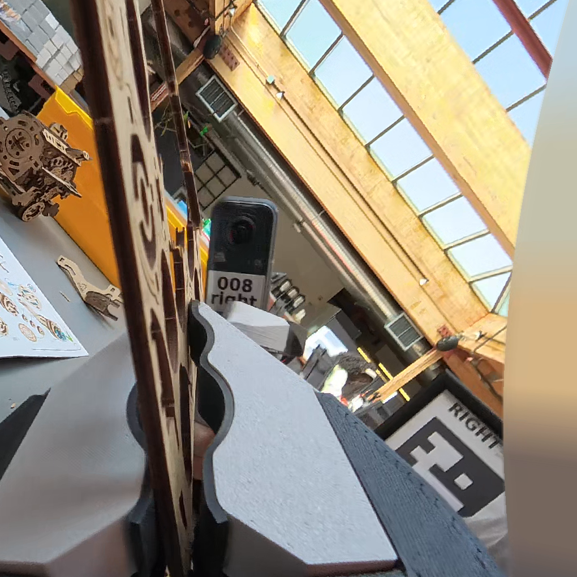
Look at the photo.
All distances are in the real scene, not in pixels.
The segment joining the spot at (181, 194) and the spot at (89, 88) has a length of 302.7 cm.
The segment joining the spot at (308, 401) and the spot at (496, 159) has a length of 503.8 cm.
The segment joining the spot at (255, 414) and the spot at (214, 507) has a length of 2.5 cm.
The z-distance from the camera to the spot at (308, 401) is 9.4 cm.
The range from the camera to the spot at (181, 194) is 294.5 cm.
